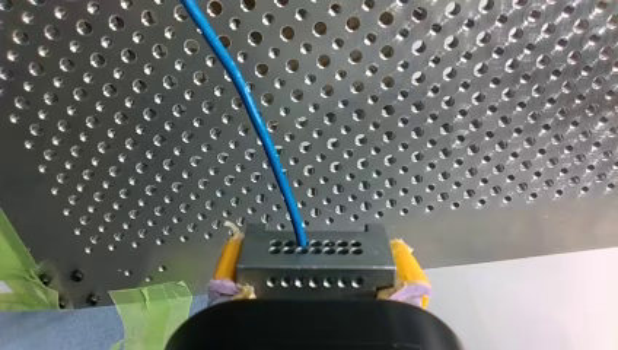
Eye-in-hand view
Is the metal connector located at x=314, y=267 less than 7 cm away from where the picture was taken?
A) Yes B) No
-> B)
which one is more distant point x=302, y=99 or point x=604, y=220
A) point x=302, y=99 B) point x=604, y=220
-> B)
Length of the straight line joining point x=519, y=123 and the metal connector located at x=314, y=267?
A) 78.3 cm B) 37.1 cm C) 25.5 cm D) 53.9 cm
-> C)
Point x=519, y=123 is how far from the camera?
A) 20.3 cm B) 30.9 cm
-> B)
Straight-line distance, point x=604, y=220 to point x=257, y=57?
A) 17.1 cm B) 30.9 cm
-> B)
Point x=126, y=277 and point x=302, y=99: distance?
A) 22.6 cm B) 15.0 cm
-> A)
Give me the direct distance from point x=353, y=242 to point x=19, y=270.
A) 37.1 cm B) 17.1 cm C) 80.3 cm D) 7.9 cm
-> A)
